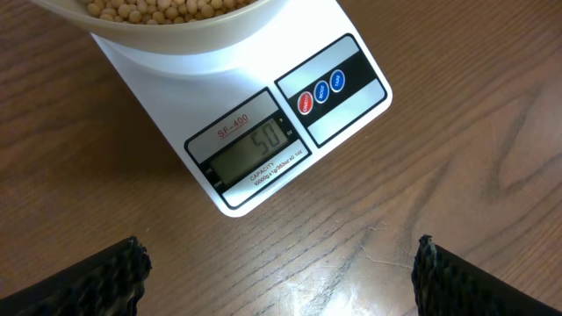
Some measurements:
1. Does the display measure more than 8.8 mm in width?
Yes.
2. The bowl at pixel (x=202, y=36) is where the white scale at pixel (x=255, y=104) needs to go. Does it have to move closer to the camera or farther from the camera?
Closer.
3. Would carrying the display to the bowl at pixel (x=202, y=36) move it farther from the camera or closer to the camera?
Closer.
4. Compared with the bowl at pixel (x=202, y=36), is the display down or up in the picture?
Down.
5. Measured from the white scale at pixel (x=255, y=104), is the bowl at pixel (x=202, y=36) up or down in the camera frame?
Up.
